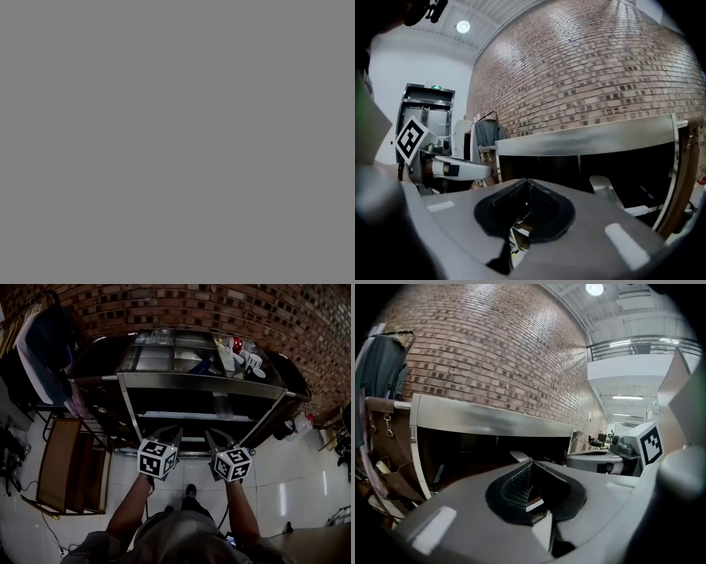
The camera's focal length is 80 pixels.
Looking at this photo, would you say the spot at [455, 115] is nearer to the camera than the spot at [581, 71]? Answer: No
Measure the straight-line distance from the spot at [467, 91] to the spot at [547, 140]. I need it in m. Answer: 4.10 metres
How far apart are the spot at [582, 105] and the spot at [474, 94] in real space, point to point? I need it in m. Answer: 2.89 metres
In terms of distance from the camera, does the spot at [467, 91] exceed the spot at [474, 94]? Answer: Yes
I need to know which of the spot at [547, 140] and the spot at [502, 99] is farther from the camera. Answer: The spot at [502, 99]
